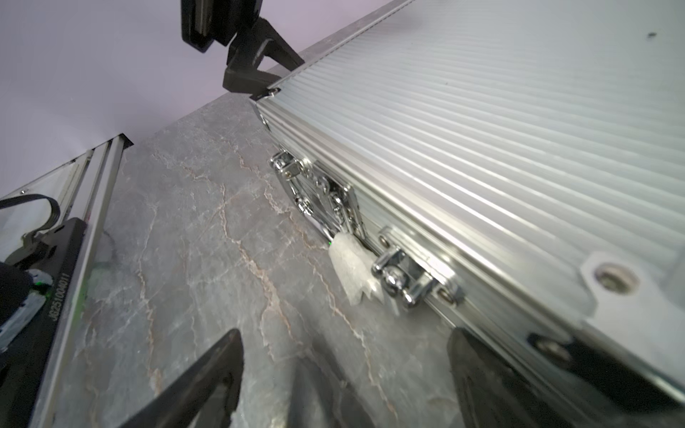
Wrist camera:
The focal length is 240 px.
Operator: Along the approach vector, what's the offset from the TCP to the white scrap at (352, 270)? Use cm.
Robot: approximately 2.4cm
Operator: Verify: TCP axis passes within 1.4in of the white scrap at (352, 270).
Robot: yes
